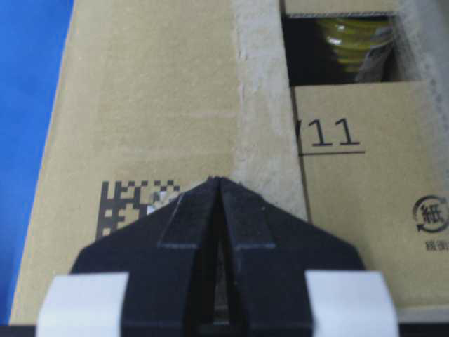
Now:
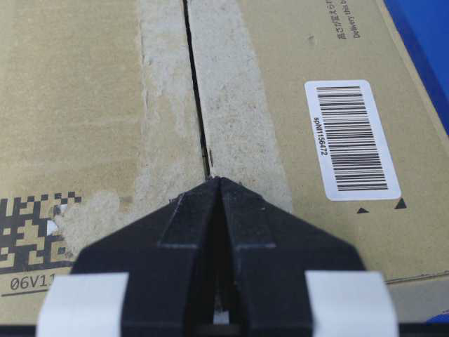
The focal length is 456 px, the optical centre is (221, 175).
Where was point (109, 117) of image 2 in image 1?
[206, 110]
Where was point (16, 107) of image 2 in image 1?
[116, 93]
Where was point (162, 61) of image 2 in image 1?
[258, 57]
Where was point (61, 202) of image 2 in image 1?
[160, 189]
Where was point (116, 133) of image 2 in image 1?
[213, 125]
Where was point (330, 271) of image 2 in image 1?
on the gripper
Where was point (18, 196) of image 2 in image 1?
[119, 180]
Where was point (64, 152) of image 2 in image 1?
[163, 140]
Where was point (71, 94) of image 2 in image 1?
[169, 84]
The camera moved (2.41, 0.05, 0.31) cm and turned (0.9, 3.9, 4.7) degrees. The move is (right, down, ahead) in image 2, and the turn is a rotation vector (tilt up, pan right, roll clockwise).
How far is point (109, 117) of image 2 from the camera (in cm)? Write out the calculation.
Match in image 1: (206, 110)
Lens distortion: small
Without the rotation = (206, 110) rotated by (-0.9, -3.9, -4.7) degrees = (170, 120)
Parallax in x = 170 − 109 = 61 px
Pixels from centre = 170 − 221 = -51 px
Depth = (focal length × move right − pixels from centre × move ahead) / parallax = (456 × 2.41 − (-51) × 0.31) / 61 = (1098.96 − (-15.81)) / 61 = 1114.77 / 61 = 18.3 cm
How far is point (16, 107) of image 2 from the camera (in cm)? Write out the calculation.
Match in image 1: (116, 93)
Lens distortion: small
Without the rotation = (116, 93) rotated by (-0.9, -3.9, -4.7) degrees = (77, 109)
Parallax in x = 77 − 16 = 61 px
Pixels from centre = 77 − 221 = -144 px
Depth = (focal length × move right − pixels from centre × move ahead) / parallax = (456 × 2.41 − (-144) × 0.31) / 61 = (1098.96 − (-44.64)) / 61 = 1143.6 / 61 = 18.7 cm
